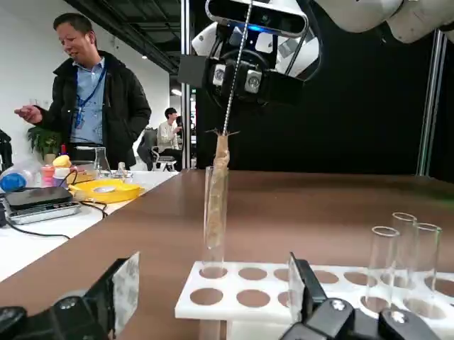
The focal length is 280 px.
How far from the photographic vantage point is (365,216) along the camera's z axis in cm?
68.0

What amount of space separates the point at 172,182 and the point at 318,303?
99.7 cm

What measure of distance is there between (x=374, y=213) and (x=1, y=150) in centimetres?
137.1

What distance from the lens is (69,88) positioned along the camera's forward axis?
4.506 feet

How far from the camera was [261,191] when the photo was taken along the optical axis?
37.17 inches

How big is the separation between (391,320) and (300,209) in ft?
2.164

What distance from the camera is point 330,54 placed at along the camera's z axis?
4.181ft

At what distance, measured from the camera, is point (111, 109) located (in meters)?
1.390

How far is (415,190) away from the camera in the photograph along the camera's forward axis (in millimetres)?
978

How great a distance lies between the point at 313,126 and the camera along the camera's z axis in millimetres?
1334

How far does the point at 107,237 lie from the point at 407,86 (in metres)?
1.383

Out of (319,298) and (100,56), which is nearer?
(319,298)

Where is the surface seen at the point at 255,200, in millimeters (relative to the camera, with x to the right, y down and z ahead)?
(83, 79, 834)

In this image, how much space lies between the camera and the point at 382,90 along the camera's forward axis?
126.7 cm

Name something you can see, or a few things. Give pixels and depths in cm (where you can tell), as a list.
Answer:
- tubes (381, 266): 17.6 cm
- rack (237, 293): 19.6 cm
- tabletop (141, 248)
- brush (230, 104)

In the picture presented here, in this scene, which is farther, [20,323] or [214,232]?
[214,232]

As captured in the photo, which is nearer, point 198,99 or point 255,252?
point 255,252

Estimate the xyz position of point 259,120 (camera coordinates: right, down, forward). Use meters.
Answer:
(0.156, -0.263, 1.362)
